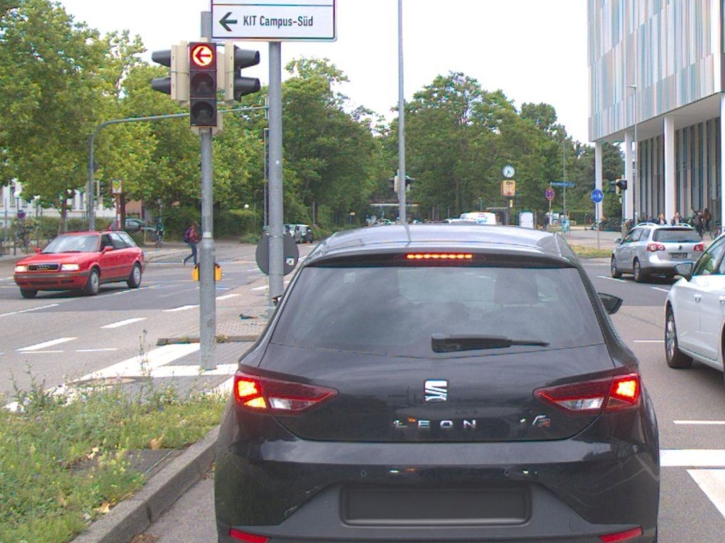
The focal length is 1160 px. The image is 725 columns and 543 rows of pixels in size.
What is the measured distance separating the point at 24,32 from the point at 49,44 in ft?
6.36

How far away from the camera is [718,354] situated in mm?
9677

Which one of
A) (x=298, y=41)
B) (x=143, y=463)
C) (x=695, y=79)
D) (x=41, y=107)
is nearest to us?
(x=143, y=463)

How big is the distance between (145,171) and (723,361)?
63.3m

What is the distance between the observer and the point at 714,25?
209ft

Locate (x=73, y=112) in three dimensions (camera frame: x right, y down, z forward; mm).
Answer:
(-11757, -6240, 48987)

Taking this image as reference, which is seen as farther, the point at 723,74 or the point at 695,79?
the point at 695,79

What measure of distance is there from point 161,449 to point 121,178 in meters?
53.0

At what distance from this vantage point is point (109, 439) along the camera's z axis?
289 inches

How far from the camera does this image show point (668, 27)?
7471cm

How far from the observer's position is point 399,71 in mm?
42155

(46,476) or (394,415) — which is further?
(46,476)

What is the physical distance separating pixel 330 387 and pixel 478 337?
541 mm

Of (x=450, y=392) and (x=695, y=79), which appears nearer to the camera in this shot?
(x=450, y=392)

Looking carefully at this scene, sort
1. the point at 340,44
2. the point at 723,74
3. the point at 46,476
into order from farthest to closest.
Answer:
the point at 723,74 > the point at 340,44 > the point at 46,476

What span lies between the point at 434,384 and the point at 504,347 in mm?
294

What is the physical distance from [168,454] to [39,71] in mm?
39778

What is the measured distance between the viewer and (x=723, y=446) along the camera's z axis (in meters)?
7.50

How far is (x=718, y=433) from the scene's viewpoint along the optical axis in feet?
26.4

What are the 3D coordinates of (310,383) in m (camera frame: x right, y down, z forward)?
(-0.18, 0.38, 4.16)

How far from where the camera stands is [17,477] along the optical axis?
236 inches

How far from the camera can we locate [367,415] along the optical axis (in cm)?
409

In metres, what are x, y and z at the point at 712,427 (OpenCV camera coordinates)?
(2.56, 1.10, 8.33)
